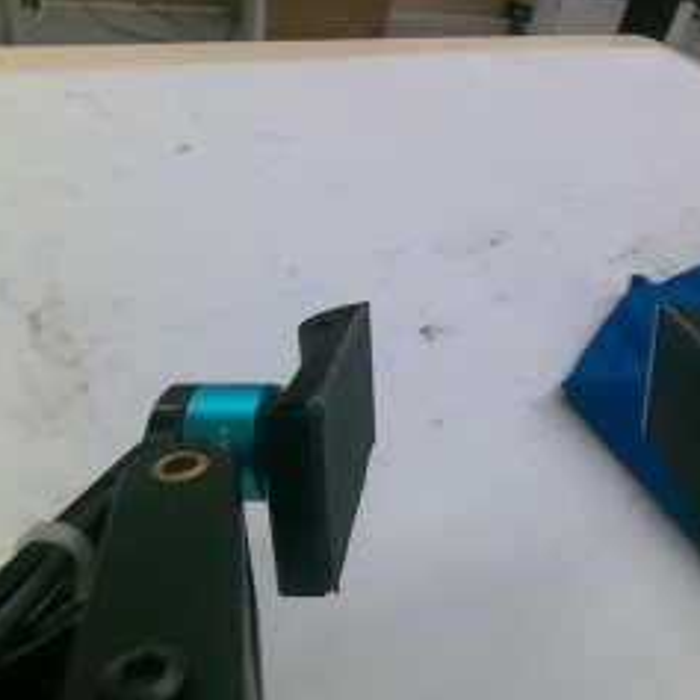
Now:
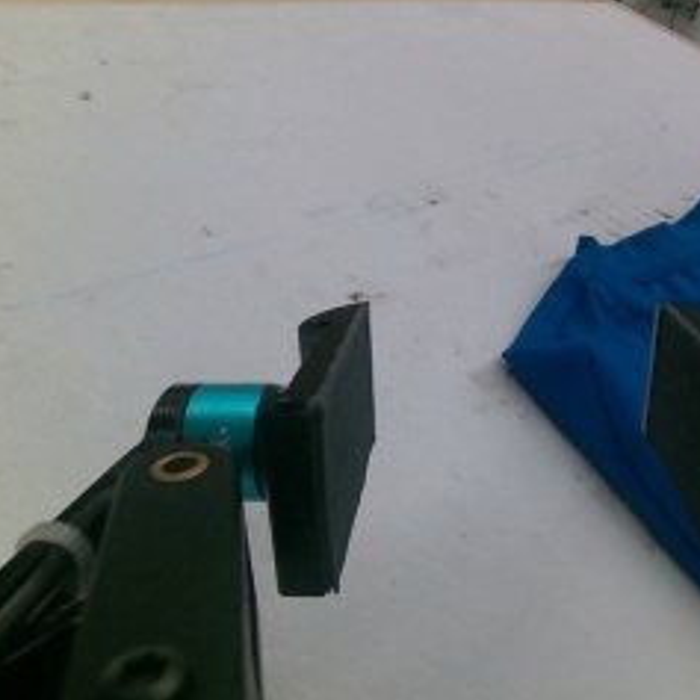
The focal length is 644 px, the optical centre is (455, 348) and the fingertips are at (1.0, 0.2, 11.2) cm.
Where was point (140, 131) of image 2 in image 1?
[232, 179]
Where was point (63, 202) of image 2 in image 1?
[170, 244]
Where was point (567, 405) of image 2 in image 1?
[622, 432]
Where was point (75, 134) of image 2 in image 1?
[177, 183]
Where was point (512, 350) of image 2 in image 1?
[570, 380]
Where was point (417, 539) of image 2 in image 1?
[485, 550]
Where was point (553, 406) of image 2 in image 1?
[608, 432]
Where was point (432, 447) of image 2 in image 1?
[497, 468]
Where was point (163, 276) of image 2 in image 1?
[257, 310]
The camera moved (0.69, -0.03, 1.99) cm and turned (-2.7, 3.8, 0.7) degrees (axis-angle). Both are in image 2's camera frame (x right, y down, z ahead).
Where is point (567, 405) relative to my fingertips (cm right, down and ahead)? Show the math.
Same point in image 1: (622, 432)
Lens distortion: small
Without the rotation = (622, 432) rotated by (2.7, -3.8, -0.7) degrees = (577, 399)
Parallax in x = 577 − 567 = 10 px
Pixels from centre = 577 − 455 = 122 px
Depth = (focal length × move right − pixels from centre × move ahead) ÷ parallax = (644 × 0.69 − 122 × 1.99) ÷ 10 = (444.36 − 242.78) ÷ 10 = 201.58 ÷ 10 = 20.2 cm
Right of the camera = (x − centre x) × depth ÷ focal length = (567 − 455) × 20.2 ÷ 644 = 3.5 cm
Down from the camera = (y − centre y) × depth ÷ focal length = (405 − 348) × 20.2 ÷ 644 = 1.8 cm
Offset = (right, down, depth) − fingertips = (3.5, 1.8, 20.2) − (1.0, 0.2, 11.2) = (2.5, 1.6, 9.0) cm
Between the fingers? no
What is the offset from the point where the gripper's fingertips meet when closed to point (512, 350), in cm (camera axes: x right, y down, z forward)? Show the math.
Same point in image 1: (570, 380)
Lens distortion: small
Without the rotation = (570, 380) rotated by (2.7, -3.8, -0.7) degrees = (526, 348)
Parallax in x = 526 − 512 = 14 px
Pixels from centre = 526 − 455 = 71 px
Depth = (focal length × move right − pixels from centre × move ahead) ÷ parallax = (644 × 0.69 − 71 × 1.99) ÷ 14 = (444.36 − 141.29) ÷ 14 = 303.07 ÷ 14 = 21.6 cm
Right of the camera = (x − centre x) × depth ÷ focal length = (512 − 455) × 21.6 ÷ 644 = 1.9 cm
Down from the camera = (y − centre y) × depth ÷ focal length = (350 − 348) × 21.6 ÷ 644 = 0.1 cm
Offset = (right, down, depth) − fingertips = (1.9, 0.1, 21.6) − (1.0, 0.2, 11.2) = (0.9, -0.1, 10.4) cm
Between the fingers? no
